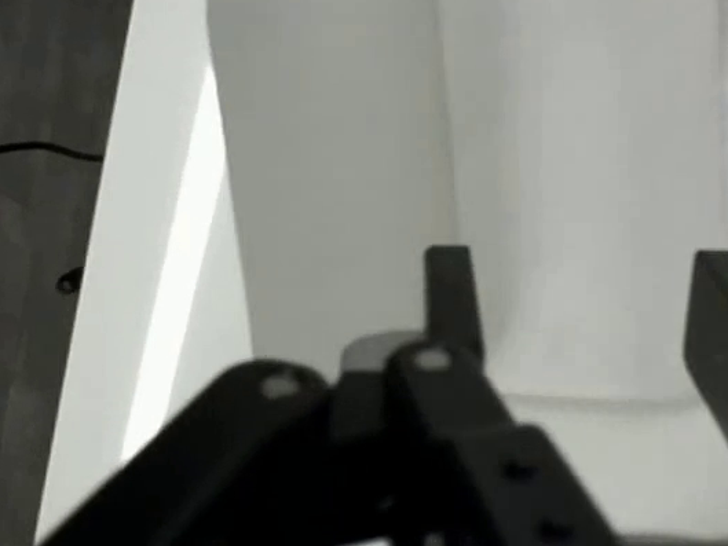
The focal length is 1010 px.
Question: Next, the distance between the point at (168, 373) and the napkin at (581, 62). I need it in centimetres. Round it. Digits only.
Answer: 20

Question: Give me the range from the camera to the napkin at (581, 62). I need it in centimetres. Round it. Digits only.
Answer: 28

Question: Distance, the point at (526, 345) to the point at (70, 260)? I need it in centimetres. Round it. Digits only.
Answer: 168

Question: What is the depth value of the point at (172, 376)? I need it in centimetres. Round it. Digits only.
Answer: 38

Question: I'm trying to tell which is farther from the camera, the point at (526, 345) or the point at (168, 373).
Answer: point at (168, 373)

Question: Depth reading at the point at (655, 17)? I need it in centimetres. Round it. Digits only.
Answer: 27

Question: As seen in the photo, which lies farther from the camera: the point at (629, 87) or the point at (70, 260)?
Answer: point at (70, 260)

